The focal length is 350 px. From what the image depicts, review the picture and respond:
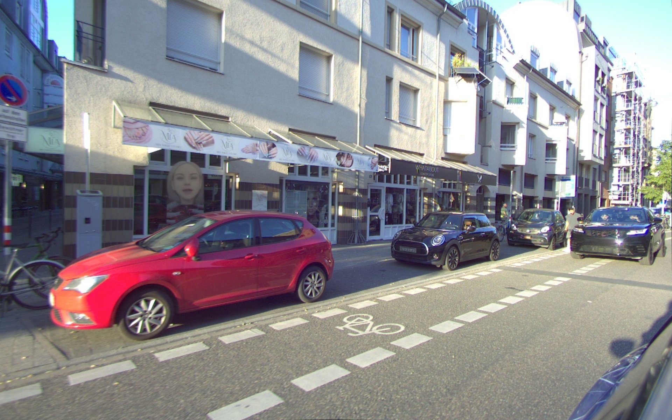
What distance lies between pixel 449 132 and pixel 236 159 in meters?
11.4

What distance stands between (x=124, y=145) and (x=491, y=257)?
33.3ft

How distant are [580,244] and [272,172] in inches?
378

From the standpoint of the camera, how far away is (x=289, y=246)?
5354mm

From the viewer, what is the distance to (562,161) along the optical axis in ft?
86.3

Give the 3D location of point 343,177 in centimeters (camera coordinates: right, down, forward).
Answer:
(43, -97, 1246)

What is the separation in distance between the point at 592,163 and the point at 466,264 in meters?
34.5

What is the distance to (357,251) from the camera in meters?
11.0

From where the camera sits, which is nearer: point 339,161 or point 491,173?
point 339,161

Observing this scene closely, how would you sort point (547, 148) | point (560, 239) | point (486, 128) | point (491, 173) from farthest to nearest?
point (547, 148) → point (486, 128) → point (491, 173) → point (560, 239)

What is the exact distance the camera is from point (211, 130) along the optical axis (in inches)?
315

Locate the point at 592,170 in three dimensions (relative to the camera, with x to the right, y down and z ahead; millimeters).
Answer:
(26190, -3459, 34910)

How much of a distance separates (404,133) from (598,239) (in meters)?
7.62

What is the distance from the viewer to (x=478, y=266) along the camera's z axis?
909 centimetres

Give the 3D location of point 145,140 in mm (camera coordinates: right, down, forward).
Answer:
(-3796, -1286, 7106)

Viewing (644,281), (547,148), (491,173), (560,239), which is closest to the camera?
(644,281)

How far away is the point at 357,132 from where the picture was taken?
12855mm

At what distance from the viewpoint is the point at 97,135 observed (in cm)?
765

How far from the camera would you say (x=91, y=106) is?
7564 millimetres

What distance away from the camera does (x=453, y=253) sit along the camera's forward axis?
864 centimetres

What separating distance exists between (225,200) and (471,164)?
43.2 ft

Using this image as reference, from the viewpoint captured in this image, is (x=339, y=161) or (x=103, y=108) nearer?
(x=103, y=108)

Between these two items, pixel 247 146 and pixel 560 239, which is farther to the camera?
pixel 560 239
